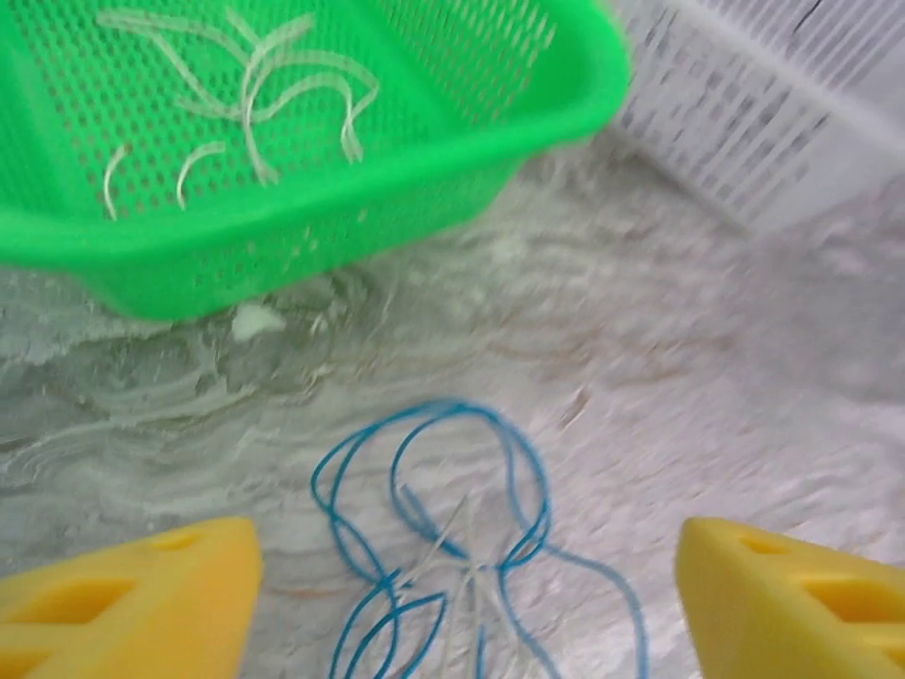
Which lateral direction should the end effector move to line up with the green basket @ x=488, y=81? Right
What horizontal direction, left or right, takes the small white scrap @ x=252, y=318 to the green basket @ x=488, y=81 in this picture? Right
Sideways direction to move the gripper away from the white basket @ x=768, y=102? Left
vertically in the picture, does the green basket @ x=488, y=81 go down or up to reach the small white scrap? Down
For reaching the white basket @ x=768, y=102, does the small white scrap go up or down in the picture? Up
